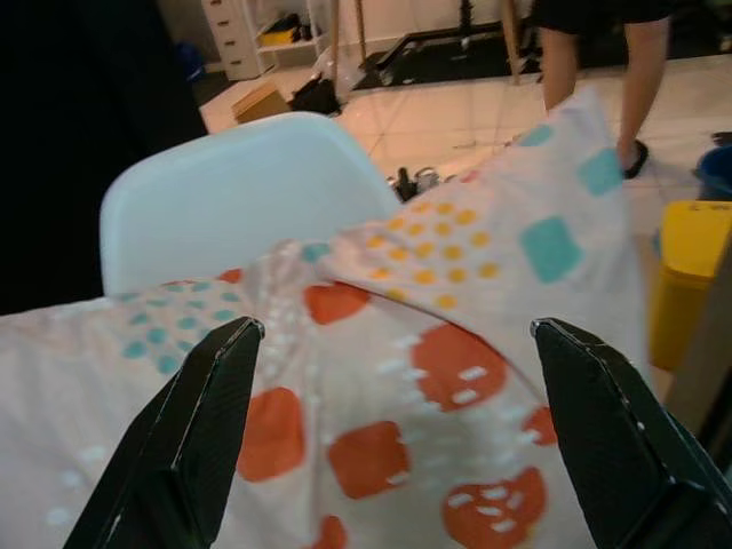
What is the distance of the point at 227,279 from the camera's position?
404 millimetres

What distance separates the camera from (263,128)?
1.535ft

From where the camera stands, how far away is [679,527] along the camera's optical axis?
2.69 inches

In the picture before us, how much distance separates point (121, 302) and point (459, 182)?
296 mm

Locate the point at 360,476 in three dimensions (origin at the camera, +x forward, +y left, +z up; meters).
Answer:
(0.340, 0.006, -0.146)

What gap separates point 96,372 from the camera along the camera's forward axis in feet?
1.105

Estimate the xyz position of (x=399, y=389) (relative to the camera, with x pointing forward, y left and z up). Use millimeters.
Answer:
(343, -22, -84)

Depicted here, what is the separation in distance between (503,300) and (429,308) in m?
0.057

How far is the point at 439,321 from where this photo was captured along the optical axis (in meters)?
0.350

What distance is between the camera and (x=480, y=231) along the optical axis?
0.374 metres

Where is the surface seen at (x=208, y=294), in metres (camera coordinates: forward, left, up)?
(0.383, 0.131, -0.017)

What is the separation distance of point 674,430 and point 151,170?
0.477 meters

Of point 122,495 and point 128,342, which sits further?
point 128,342

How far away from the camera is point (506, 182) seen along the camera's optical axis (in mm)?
395

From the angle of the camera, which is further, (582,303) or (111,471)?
(582,303)

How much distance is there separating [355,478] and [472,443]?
0.090 m

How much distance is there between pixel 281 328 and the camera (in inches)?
14.12

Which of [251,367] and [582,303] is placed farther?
[582,303]

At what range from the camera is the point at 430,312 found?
1.150 ft

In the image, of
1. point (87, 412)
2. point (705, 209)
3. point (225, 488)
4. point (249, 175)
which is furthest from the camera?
point (705, 209)

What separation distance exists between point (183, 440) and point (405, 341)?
0.923 ft

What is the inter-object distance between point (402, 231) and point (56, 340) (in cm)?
27.5

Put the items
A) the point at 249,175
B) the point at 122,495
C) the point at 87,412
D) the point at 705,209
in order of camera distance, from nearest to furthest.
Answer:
1. the point at 122,495
2. the point at 87,412
3. the point at 249,175
4. the point at 705,209
